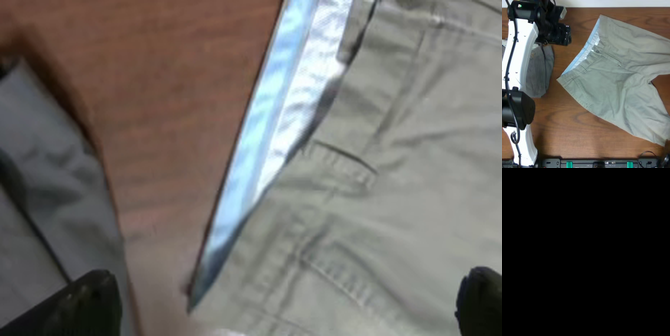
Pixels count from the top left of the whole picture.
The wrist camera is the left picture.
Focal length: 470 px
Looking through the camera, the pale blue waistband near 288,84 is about 29.1 cm away.
